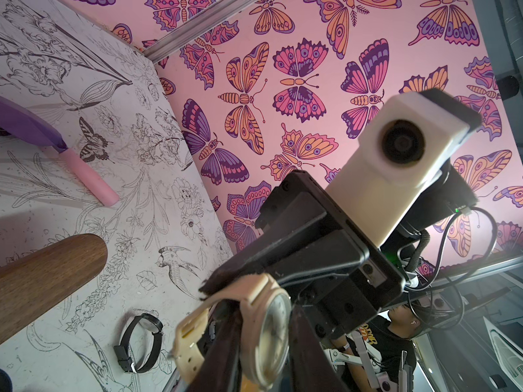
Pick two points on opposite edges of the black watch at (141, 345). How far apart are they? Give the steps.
Physical span ~ 6.6 cm
Edges: (124, 333), (158, 357)
Apparent span = sqrt((158 - 124)**2 + (357 - 333)**2) = 42 px
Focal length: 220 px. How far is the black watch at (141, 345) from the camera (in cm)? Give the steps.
Depth = focal length * physical span / apparent span = 220 * 6.6 / 42 = 34.6 cm
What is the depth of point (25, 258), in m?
0.198
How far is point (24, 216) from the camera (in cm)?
27.3
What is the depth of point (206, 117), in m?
0.776
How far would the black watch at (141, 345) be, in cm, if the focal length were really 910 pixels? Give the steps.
Depth = focal length * physical span / apparent span = 910 * 6.6 / 42 = 143.0 cm
